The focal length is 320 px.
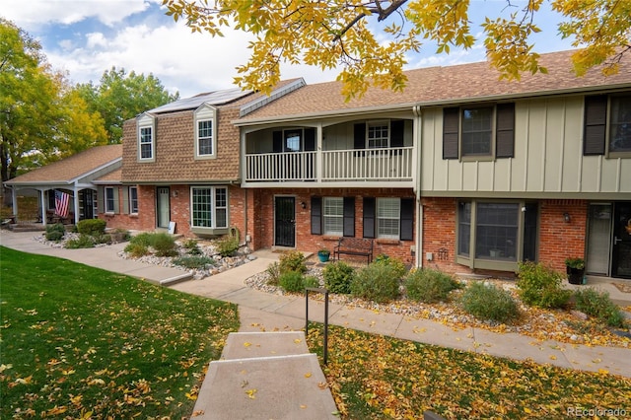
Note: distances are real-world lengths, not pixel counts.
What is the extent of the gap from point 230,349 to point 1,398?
93.2 inches

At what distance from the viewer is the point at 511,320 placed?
5.97m

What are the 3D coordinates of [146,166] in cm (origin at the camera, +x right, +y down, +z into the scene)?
(-762, -198, 1451)

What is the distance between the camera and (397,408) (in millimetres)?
3361

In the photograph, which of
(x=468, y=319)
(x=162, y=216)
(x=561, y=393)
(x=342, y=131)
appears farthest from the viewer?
(x=162, y=216)

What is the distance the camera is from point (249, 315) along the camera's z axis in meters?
6.28

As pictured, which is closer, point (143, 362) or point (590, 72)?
point (143, 362)

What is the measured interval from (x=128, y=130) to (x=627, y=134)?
17921mm

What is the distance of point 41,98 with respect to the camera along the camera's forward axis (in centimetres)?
2117

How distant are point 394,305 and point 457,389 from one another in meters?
3.09

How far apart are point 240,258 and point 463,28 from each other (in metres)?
9.08

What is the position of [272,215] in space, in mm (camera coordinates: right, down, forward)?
(-1708, 216, 12820)

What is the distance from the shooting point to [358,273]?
758 centimetres

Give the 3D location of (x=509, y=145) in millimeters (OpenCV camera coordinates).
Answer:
(5049, -1683, 8391)

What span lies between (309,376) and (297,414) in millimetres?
703

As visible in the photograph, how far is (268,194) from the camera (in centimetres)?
1284

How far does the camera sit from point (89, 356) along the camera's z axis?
13.6 feet

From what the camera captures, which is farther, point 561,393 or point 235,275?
point 235,275

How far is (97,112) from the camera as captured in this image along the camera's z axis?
2902 centimetres

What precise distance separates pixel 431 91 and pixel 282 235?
7.30 metres

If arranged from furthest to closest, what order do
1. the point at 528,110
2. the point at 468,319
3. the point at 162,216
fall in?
the point at 162,216
the point at 528,110
the point at 468,319

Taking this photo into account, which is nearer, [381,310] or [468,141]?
[381,310]

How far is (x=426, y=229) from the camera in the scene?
9789 millimetres
